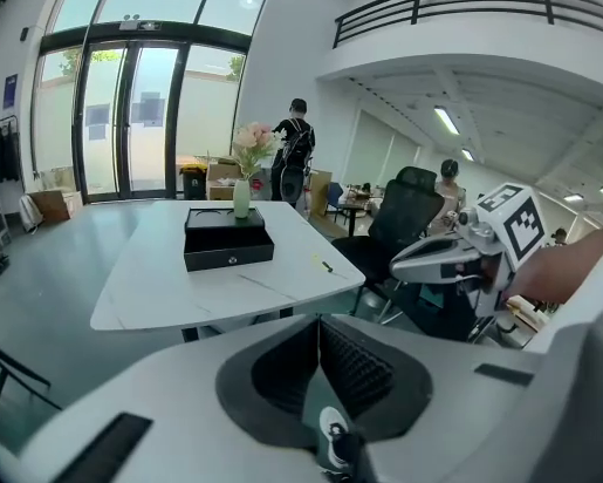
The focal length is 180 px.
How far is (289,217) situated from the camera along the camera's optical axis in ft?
2.801

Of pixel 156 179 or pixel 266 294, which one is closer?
pixel 266 294

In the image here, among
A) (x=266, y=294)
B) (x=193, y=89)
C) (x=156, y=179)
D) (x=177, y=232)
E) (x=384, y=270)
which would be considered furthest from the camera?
(x=156, y=179)

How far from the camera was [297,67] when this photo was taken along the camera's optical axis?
216.6 centimetres

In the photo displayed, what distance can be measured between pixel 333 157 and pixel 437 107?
2149 mm

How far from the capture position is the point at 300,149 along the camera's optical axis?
1946mm

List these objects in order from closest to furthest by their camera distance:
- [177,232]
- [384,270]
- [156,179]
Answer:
1. [177,232]
2. [384,270]
3. [156,179]

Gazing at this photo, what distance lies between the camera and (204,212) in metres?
0.577

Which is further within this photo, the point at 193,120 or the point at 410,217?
the point at 193,120

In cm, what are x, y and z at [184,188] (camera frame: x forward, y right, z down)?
(238.4, -179.0, -77.8)

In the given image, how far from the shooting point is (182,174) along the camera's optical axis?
89.97 inches

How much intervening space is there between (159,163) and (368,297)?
3.425 metres

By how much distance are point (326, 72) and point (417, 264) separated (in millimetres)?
3465

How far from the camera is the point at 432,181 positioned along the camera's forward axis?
1.034 metres

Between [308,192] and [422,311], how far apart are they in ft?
7.098

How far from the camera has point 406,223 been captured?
1.228m

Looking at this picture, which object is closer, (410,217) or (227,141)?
(410,217)

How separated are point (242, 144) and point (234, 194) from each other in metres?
0.159

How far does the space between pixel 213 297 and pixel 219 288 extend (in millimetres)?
28

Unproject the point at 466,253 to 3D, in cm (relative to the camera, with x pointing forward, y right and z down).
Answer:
(15.1, 18.4, 1.7)

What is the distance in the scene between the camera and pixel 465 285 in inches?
6.68

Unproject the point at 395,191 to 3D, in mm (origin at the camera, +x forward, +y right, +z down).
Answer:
(1327, 787, -417)

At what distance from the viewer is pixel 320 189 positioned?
3489mm
